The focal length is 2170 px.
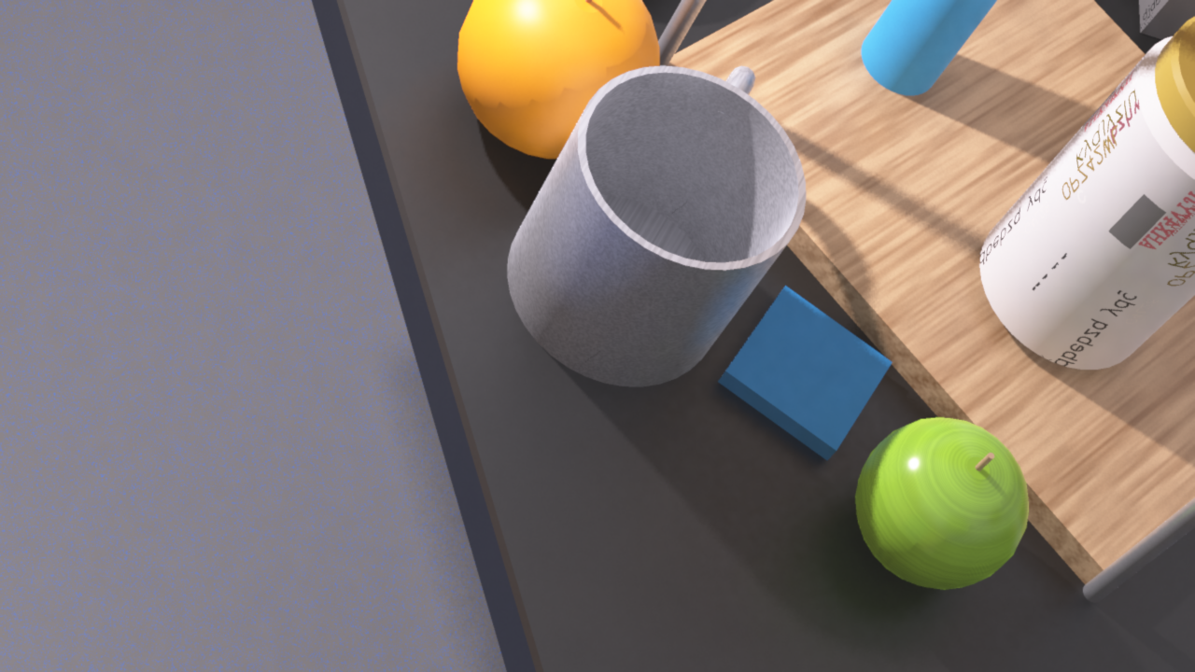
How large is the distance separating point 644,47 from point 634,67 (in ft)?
0.035

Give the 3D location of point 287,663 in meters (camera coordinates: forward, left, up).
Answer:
(1.581, 0.226, -0.238)

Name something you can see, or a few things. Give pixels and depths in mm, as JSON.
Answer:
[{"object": "mug", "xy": [675, 195], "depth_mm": 861}]

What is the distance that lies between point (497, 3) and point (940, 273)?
216 mm

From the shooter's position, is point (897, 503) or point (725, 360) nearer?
point (897, 503)

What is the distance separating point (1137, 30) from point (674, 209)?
293mm

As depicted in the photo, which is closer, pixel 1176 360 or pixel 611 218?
pixel 611 218

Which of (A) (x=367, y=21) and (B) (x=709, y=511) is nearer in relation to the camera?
(B) (x=709, y=511)

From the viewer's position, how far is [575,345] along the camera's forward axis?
81.4cm

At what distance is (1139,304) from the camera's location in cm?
84.1

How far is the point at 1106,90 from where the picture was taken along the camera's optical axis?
38.57 inches

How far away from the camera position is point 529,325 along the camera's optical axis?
0.826m

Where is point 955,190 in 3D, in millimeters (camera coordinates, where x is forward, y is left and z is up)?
(918, -152, 61)

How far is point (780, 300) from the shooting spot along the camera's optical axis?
865 millimetres

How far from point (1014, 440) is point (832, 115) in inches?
6.30

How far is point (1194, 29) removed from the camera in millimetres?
789

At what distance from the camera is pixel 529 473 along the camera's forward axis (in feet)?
2.615

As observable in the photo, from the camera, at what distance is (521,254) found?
82.3 cm
